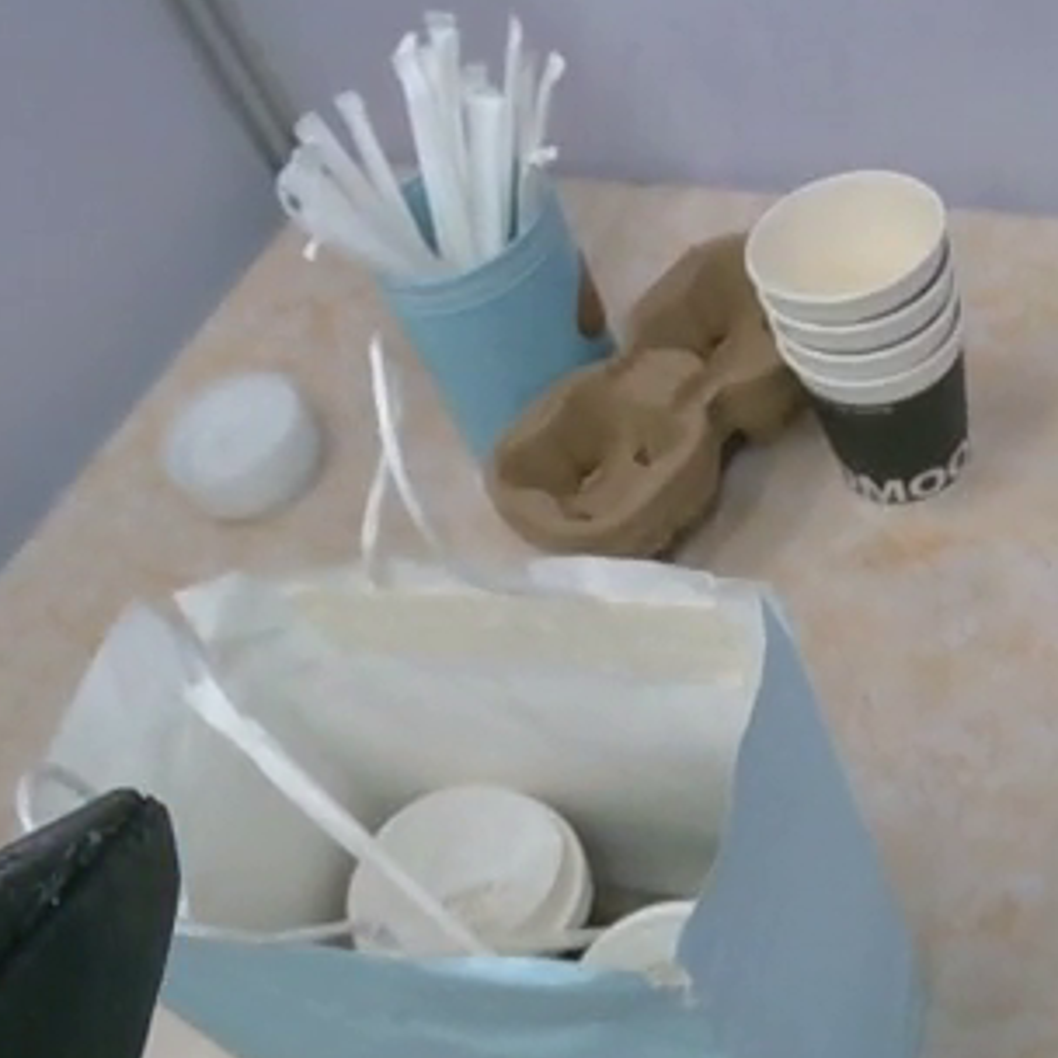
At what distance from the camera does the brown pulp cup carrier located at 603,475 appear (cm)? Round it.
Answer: approx. 81 centimeters
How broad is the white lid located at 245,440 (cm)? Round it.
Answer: approx. 9 centimeters
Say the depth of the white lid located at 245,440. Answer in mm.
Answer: approx. 904 millimeters
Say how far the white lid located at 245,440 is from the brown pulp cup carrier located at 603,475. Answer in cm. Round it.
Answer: approx. 24 centimeters
